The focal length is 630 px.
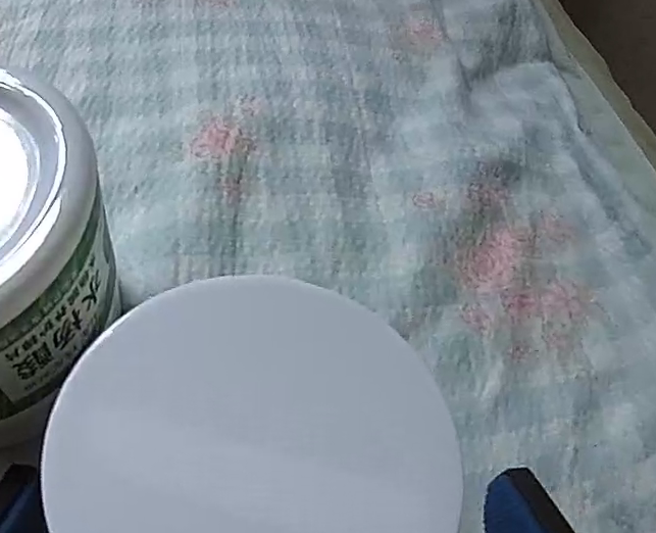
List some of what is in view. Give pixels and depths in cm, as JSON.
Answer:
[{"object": "round white lid", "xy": [250, 480], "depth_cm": 8.3}]

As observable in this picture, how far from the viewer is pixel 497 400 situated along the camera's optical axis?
143mm

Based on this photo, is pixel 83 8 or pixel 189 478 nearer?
pixel 189 478

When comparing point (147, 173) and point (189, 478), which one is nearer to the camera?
point (189, 478)

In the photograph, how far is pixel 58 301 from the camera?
9.0 cm

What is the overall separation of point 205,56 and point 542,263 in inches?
4.78

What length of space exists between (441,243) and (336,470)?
0.299 ft

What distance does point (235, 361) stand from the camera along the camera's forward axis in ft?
0.298

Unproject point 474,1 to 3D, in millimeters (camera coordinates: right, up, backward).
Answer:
(62, 109, -237)

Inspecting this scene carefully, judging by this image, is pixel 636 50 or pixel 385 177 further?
pixel 636 50

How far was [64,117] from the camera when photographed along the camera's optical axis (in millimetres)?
99

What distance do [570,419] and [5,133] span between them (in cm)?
13.8

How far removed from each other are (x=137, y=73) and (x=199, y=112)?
2.9 cm

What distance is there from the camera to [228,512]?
0.081m

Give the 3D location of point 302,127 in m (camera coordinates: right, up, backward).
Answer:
(-0.007, 0.040, -0.177)

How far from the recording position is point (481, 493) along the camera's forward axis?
5.06 inches

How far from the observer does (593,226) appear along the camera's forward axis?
17.8 cm

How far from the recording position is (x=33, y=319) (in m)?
0.085
